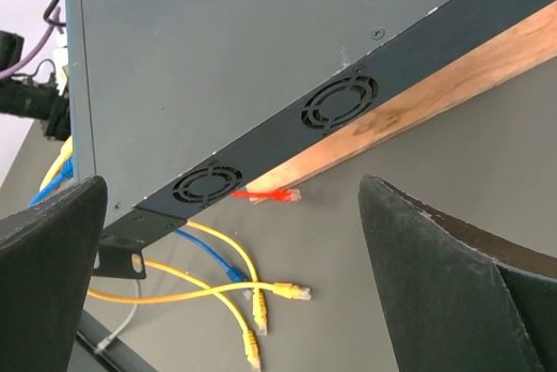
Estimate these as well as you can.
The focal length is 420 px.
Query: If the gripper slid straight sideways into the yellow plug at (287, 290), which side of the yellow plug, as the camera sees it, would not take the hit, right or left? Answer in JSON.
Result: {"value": "right"}
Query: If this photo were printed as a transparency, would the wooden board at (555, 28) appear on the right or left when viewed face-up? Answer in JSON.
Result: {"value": "right"}
